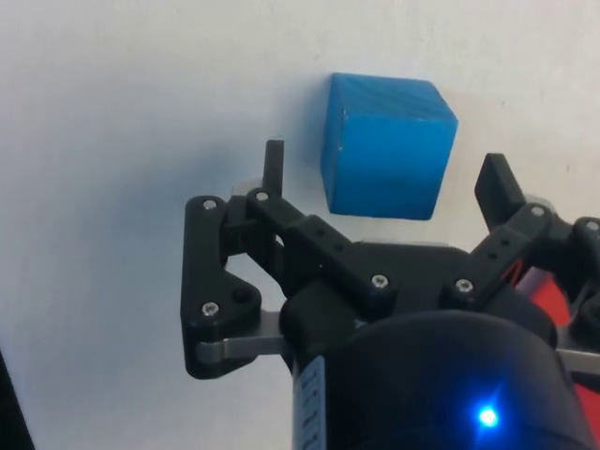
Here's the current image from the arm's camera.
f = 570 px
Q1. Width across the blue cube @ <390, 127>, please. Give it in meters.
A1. 0.060 meters.

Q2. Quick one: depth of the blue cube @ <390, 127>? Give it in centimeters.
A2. 23.6 centimeters.

